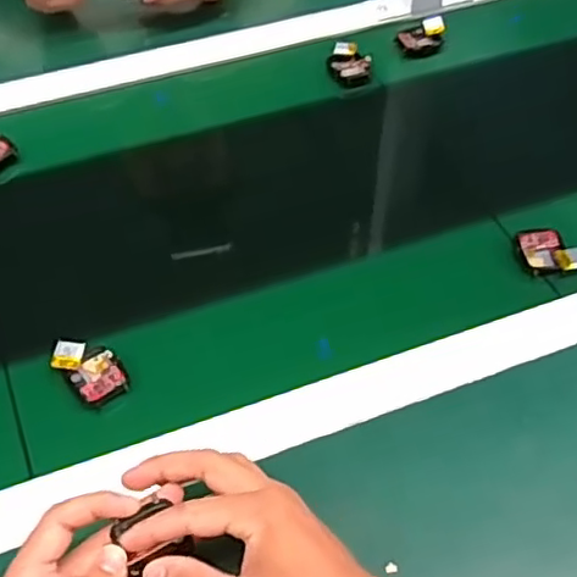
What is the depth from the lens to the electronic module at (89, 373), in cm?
50.9
